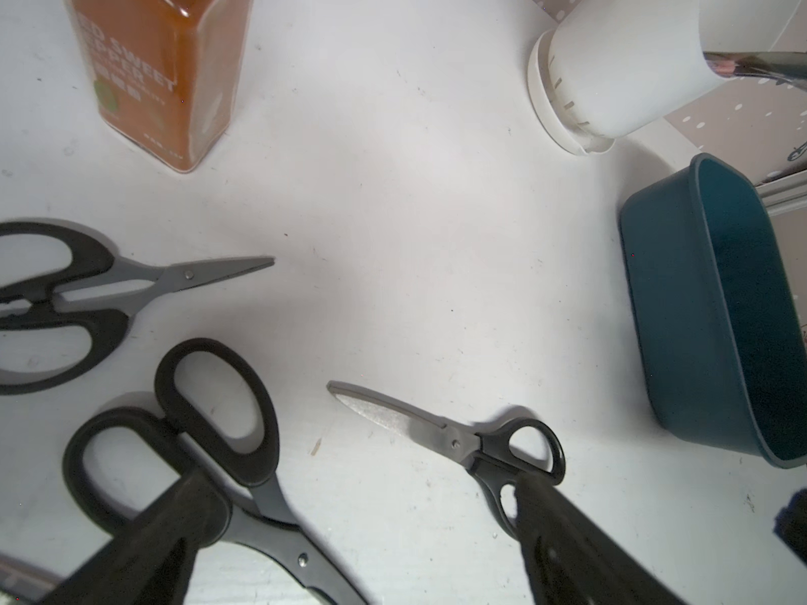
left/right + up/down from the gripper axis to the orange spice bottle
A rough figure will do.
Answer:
Left: 2 inches, up: 4 inches
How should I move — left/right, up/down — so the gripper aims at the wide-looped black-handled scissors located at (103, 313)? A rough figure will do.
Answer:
Left: 4 inches, up: 1 inch
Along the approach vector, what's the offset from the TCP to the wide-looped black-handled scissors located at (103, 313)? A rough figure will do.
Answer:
2 inches
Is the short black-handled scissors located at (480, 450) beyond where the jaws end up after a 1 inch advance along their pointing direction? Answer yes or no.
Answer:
Yes
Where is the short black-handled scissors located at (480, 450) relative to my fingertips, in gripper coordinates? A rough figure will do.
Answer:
Right: 3 inches, down: 3 inches, forward: 3 inches
